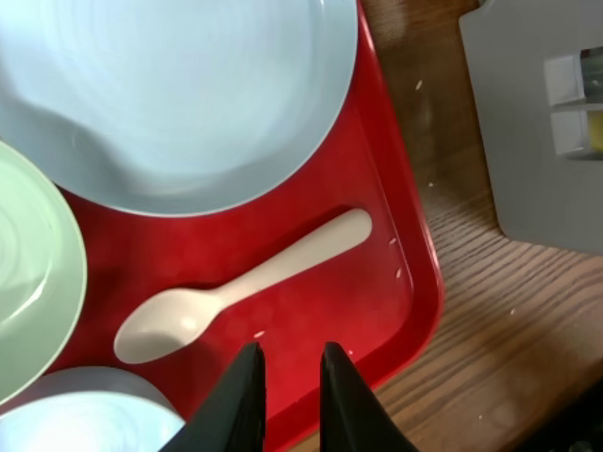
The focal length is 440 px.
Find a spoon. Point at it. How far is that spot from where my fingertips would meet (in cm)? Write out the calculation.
Where the fingertips would meet: pixel (292, 364), depth ≈ 9.5 cm
Spoon: pixel (241, 289), depth ≈ 24.3 cm
Ahead = object depth − fingertip depth = 24.3 − 9.5 = 14.8 cm
Right of the fingertips ≈ -2.9 cm
Down from the fingertips ≈ 1.1 cm
Total distance = √(ahead² + right² + down²) = √(14.8² + (-2.9)² + 1.1²) = 15.1 cm
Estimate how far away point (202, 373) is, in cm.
25.0
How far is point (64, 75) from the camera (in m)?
0.199
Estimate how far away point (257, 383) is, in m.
0.079
